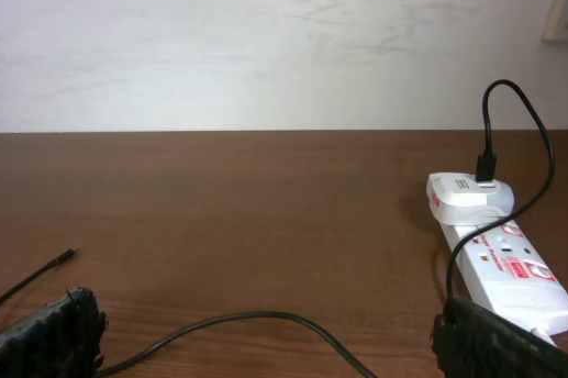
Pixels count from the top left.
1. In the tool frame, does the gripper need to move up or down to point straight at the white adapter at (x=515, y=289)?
It's down.
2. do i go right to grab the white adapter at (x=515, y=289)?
Yes
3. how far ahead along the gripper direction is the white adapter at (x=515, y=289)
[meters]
0.142 m or so.
